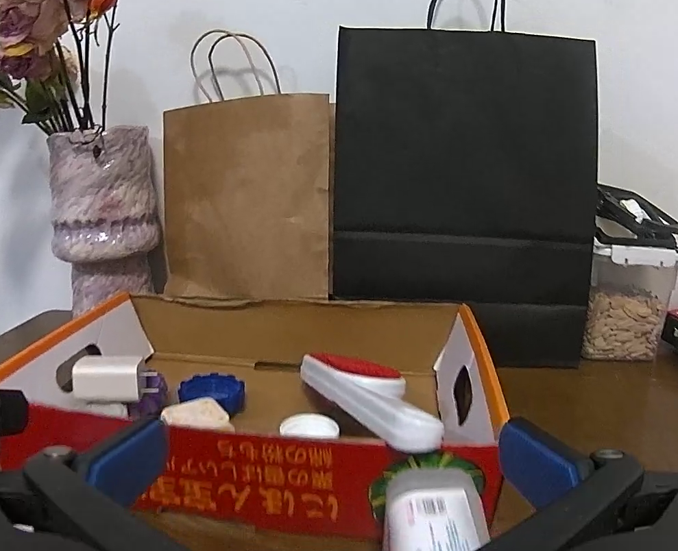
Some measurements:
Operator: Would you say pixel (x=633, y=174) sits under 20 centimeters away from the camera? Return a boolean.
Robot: false
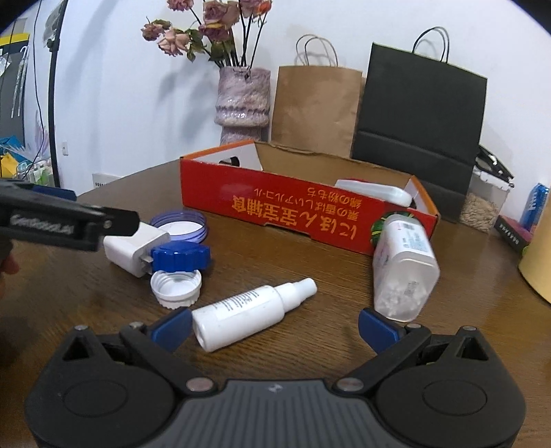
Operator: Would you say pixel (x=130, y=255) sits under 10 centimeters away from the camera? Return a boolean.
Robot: false
